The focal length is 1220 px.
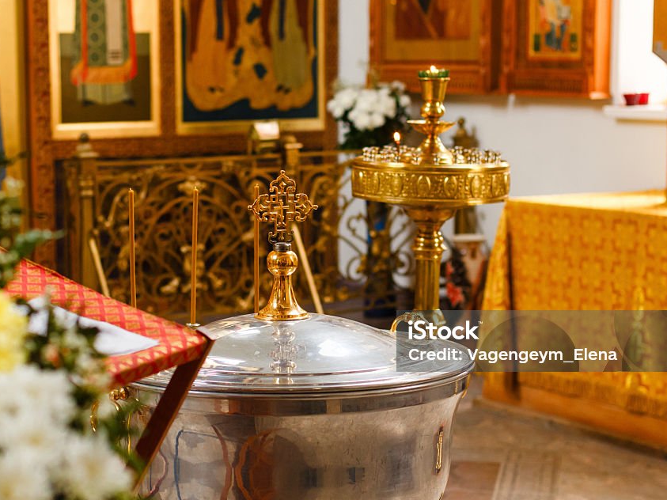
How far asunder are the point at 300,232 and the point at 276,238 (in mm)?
4595

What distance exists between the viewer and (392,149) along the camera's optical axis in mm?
3954

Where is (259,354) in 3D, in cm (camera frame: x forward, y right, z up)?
(226, -14, -19)

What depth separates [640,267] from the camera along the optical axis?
4.86 metres

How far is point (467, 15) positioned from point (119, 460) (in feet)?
21.0

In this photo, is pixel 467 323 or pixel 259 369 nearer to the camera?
pixel 259 369

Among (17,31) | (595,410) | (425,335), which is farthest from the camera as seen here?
(17,31)

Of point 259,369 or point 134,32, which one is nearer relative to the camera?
point 259,369

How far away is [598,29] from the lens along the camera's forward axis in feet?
20.5

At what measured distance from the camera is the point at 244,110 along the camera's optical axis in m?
7.36

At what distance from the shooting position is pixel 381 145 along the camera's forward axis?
7.06m

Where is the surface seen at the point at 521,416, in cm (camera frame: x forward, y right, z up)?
(543, 83, -74)

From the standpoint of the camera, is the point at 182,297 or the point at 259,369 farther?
the point at 182,297

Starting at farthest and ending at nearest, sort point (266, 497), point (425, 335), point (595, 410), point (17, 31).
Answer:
1. point (17, 31)
2. point (595, 410)
3. point (425, 335)
4. point (266, 497)

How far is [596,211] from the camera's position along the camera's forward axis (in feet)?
16.5

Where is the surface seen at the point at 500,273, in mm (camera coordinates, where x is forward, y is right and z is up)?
(5389, 737, -103)

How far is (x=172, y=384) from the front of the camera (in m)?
1.55

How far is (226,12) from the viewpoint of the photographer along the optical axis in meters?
7.22

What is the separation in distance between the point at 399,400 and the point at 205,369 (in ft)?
1.16

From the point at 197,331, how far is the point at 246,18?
5.95 metres

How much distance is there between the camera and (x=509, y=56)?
687 cm

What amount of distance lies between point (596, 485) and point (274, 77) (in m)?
3.76

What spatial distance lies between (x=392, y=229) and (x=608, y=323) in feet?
10.4
